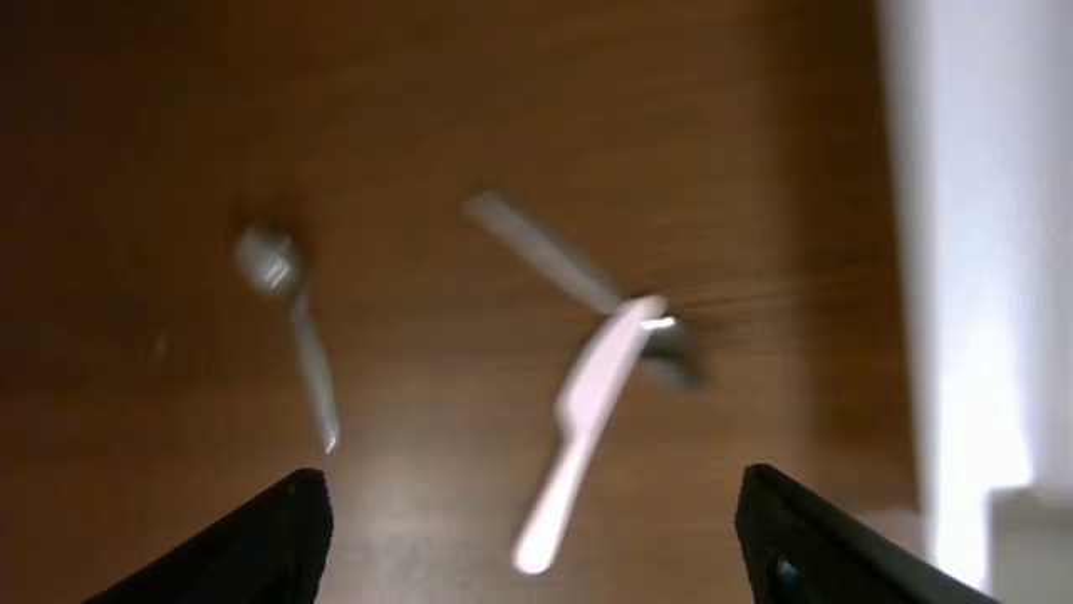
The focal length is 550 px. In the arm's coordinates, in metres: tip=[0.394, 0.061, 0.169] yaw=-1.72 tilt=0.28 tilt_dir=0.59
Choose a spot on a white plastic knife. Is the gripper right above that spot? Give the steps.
White plastic knife: pixel (597, 376)
Where the gripper would land: (607, 284)
Error right in the image ≈ -0.003 m
Error up in the image ≈ -0.049 m
Image right, in the arm's axes = (cos(yaw), sin(yaw)) = (cos(-1.72), sin(-1.72)) = (-0.149, -0.989)
Image up, in the arm's axes = (-sin(yaw), cos(yaw)) = (0.989, -0.149)
Move = error right × image right + error up × image up = -0.003 × (-0.149, -0.989) + (-0.049) × (0.989, -0.149) = (-0.048, 0.010) m
Target = tip + move = (0.394, 0.061) + (-0.048, 0.010) = (0.346, 0.071) m
Distance to move = √((-0.048)² + 0.010²) = 0.049 m
Lined up (within 0.02 m)? 0.049 ≥ 0.02, so no
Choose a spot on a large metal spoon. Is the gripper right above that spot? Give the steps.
Large metal spoon: pixel (557, 259)
Where the gripper would land: (607, 284)
Error right in the image ≈ -0.025 m
Error up in the image ≈ 0.010 m
Image right, in the arm's axes = (cos(yaw), sin(yaw)) = (cos(-1.72), sin(-1.72)) = (-0.149, -0.989)
Image up, in the arm's axes = (-sin(yaw), cos(yaw)) = (0.989, -0.149)
Move = error right × image right + error up × image up = -0.025 × (-0.149, -0.989) + 0.010 × (0.989, -0.149) = (0.014, 0.023) m
Target = tip + move = (0.394, 0.061) + (0.014, 0.023) = (0.408, 0.084) m
Distance to move = √(0.014² + 0.023²) = 0.027 m
Lined up (within 0.02 m)? 0.027 ≥ 0.02, so no
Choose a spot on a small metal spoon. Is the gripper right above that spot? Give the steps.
Small metal spoon: pixel (265, 250)
Where the gripper would land: (607, 284)
Error right in the image ≈ -0.177 m
Error up in the image ≈ 0.011 m
Image right, in the arm's axes = (cos(yaw), sin(yaw)) = (cos(-1.72), sin(-1.72)) = (-0.149, -0.989)
Image up, in the arm's axes = (-sin(yaw), cos(yaw)) = (0.989, -0.149)
Move = error right × image right + error up × image up = -0.177 × (-0.149, -0.989) + 0.011 × (0.989, -0.149) = (0.037, 0.173) m
Target = tip + move = (0.394, 0.061) + (0.037, 0.173) = (0.431, 0.234) m
Distance to move = √(0.037² + 0.173²) = 0.177 m
Lined up (within 0.02 m)? 0.177 ≥ 0.02, so no
